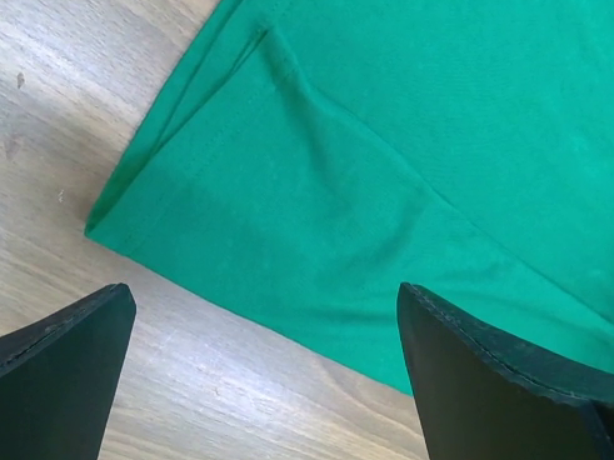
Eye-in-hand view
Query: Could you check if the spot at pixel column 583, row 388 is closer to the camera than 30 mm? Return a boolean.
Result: False
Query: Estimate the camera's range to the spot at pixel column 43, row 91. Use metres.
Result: About 0.192 m
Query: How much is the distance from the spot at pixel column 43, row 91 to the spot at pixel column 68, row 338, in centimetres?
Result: About 13.0 cm
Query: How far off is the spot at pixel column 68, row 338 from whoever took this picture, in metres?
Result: About 0.104 m
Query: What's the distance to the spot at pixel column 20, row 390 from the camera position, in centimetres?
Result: About 8.5 cm
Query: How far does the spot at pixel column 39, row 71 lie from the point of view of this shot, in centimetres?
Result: About 19.0 cm
